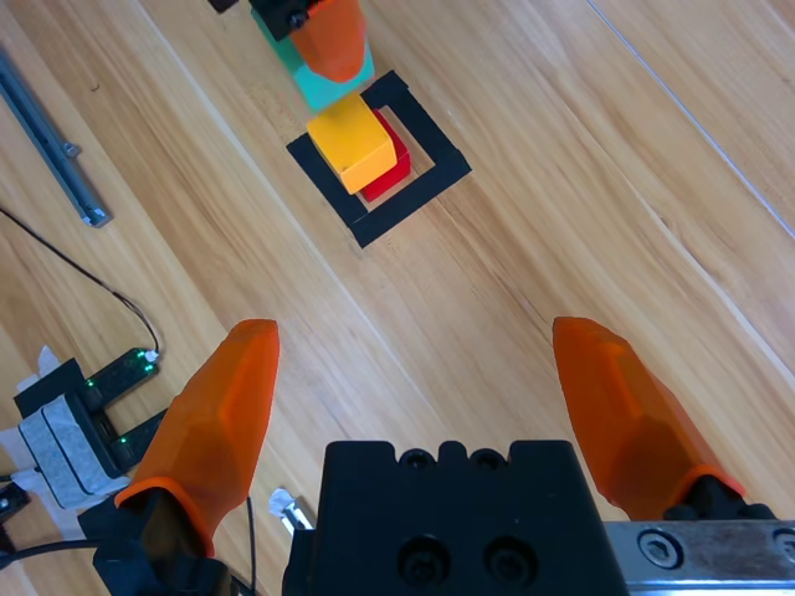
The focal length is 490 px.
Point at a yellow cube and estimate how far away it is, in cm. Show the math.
Pixel: (345, 130)
Edges: (327, 160), (379, 124)
Size in the image = √((379 - 327)² + (160 - 124)²) = 63 px
True size ≈ 3.8 cm
Depth = focal length × true size / size in the image = 490 × 3.8 / 63 = 29.6 cm
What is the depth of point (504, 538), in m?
0.069
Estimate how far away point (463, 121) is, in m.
0.371
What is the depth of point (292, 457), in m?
0.354
